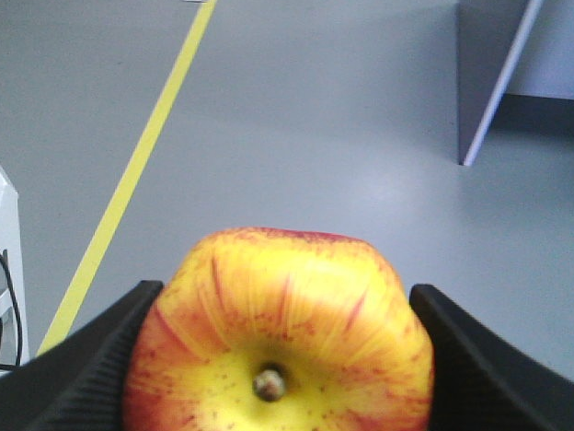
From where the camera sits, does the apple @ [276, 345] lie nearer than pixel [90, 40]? Yes
